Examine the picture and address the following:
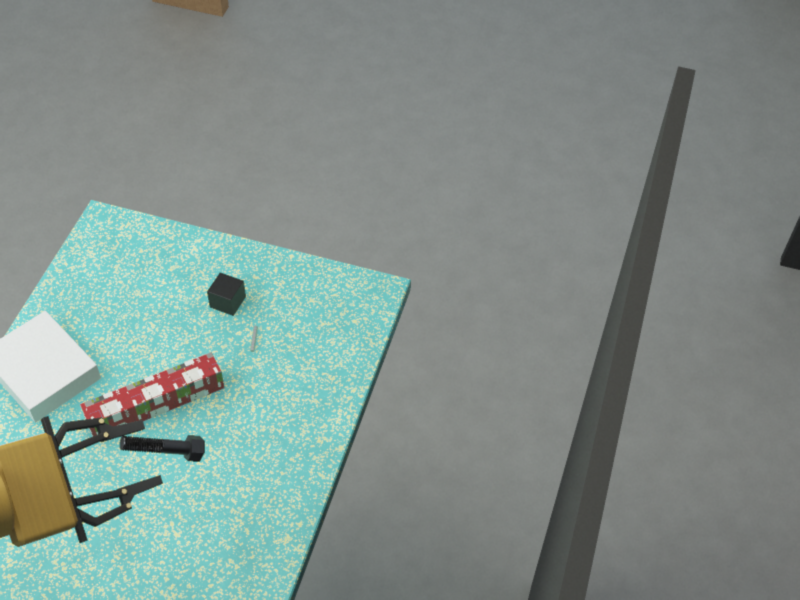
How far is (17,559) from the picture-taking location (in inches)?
55.77

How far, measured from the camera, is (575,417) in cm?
266.6

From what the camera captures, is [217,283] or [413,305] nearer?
[217,283]

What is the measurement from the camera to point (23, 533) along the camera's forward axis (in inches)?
42.33

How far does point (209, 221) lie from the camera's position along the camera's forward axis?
9.881 feet

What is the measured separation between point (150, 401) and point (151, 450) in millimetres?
345

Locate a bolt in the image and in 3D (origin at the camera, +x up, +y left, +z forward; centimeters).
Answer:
[166, 446], at (-15.4, 24.5, 118.6)

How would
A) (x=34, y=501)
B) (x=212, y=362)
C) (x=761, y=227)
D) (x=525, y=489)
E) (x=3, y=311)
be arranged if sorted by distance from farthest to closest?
(x=761, y=227), (x=3, y=311), (x=525, y=489), (x=212, y=362), (x=34, y=501)

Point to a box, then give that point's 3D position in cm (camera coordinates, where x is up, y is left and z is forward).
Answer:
(157,393), at (-12.6, 32.6, 151.9)

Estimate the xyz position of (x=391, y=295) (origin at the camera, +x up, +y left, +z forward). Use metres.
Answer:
(0.007, 0.013, 1.685)

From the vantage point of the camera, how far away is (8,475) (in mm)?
1084

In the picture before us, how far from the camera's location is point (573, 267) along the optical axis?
9.663ft

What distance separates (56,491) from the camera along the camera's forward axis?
110.3 centimetres

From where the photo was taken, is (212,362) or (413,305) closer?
(212,362)

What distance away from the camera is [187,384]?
5.018 feet

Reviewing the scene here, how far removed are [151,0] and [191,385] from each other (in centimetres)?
234.8

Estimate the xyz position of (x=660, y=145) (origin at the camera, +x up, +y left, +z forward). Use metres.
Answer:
(0.164, -0.277, 1.202)

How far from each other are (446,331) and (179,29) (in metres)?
1.386

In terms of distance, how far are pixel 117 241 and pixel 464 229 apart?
1.419 m
